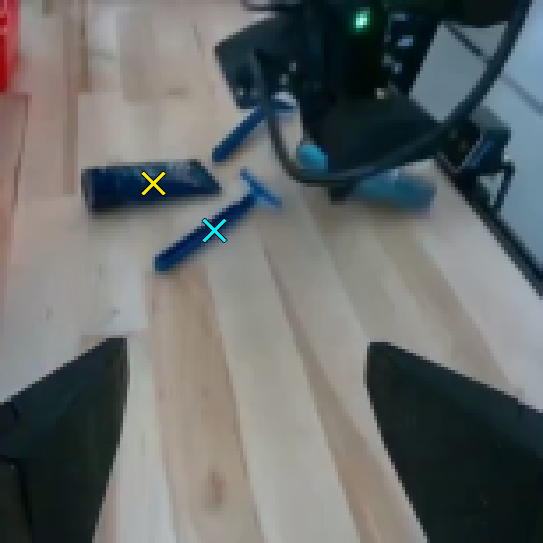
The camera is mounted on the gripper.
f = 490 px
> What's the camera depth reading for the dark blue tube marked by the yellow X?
36.2 cm
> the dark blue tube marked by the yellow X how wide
3.1 cm
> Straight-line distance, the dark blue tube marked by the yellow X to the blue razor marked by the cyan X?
5.9 cm
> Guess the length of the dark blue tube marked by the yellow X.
9.9 cm
